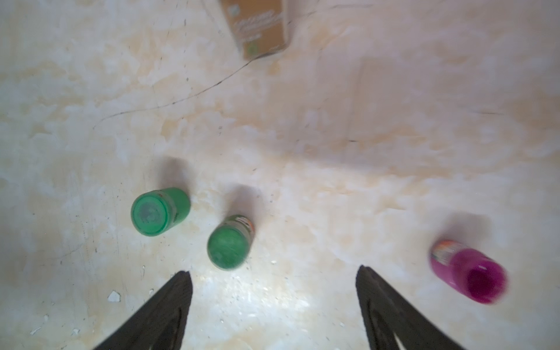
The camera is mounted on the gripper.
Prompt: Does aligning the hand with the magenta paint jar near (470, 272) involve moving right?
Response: yes

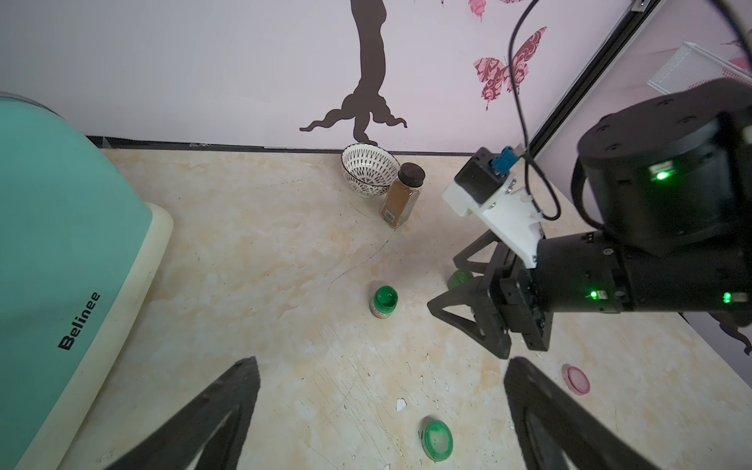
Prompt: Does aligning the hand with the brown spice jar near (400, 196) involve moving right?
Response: yes

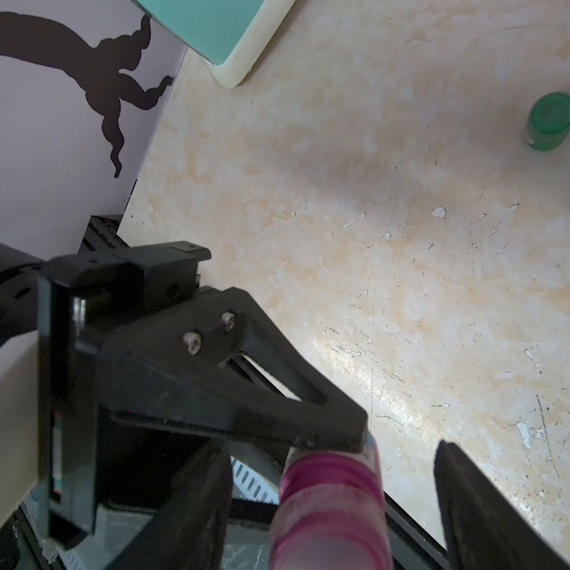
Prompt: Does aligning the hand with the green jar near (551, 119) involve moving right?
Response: yes

